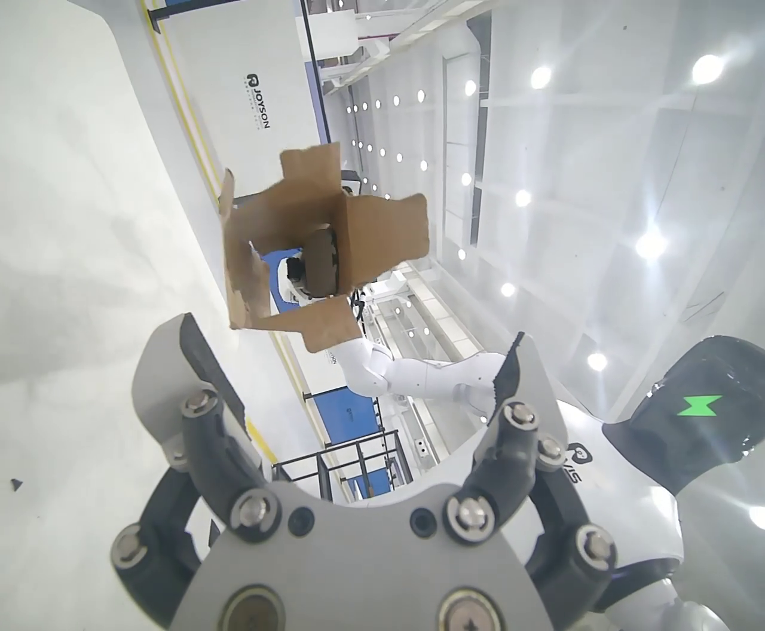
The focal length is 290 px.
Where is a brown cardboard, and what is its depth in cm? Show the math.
Pixel: (378, 233)
Opposite edges: (225, 256), (428, 239)
Size in the image = √((428 − 225)² + (256 − 239)²) = 204 px
Physical size ≈ 12.9 cm
Depth = focal length × physical size ÷ size in the image = 290 × 12.9 ÷ 204 = 18.3 cm
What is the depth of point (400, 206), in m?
0.17
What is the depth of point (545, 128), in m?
3.68
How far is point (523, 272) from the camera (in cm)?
462.2
